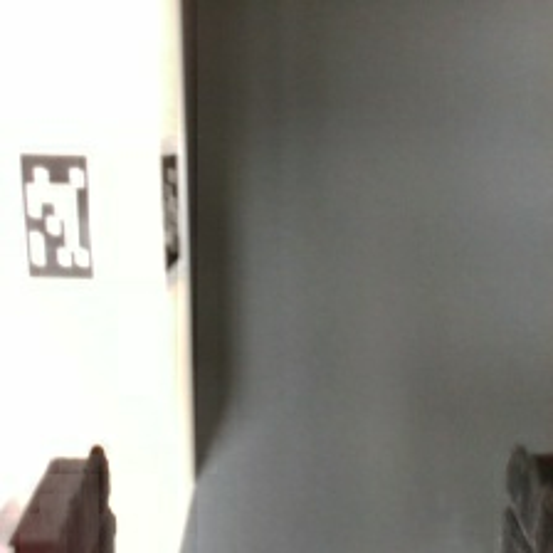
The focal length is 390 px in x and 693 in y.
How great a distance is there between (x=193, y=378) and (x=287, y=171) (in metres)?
0.05

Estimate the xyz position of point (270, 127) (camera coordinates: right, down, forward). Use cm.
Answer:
(-0.3, -2.8, 13.3)

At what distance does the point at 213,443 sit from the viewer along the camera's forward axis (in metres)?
0.15

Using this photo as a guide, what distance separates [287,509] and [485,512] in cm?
7.4

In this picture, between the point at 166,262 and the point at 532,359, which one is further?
the point at 532,359

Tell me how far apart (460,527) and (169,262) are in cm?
11.9

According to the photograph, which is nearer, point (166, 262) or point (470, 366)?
point (166, 262)

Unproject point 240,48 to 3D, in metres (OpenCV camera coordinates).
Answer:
(-0.013, -0.042, 0.131)

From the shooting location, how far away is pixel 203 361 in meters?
0.14

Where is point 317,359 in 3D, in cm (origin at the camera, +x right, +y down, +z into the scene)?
(1.3, 1.8, 14.2)

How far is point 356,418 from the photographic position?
14.4 centimetres

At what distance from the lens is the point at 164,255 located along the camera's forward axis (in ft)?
0.38

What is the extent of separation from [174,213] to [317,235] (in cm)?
4.9

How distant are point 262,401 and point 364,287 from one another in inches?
1.72

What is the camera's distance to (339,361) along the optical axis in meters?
0.14

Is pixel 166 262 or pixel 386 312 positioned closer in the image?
pixel 166 262

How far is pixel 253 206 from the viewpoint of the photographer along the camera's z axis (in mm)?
136

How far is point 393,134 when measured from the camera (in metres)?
0.13

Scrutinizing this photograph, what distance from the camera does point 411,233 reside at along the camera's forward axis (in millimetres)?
137

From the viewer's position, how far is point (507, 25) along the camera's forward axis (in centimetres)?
13.0

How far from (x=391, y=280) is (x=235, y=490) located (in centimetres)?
7.2
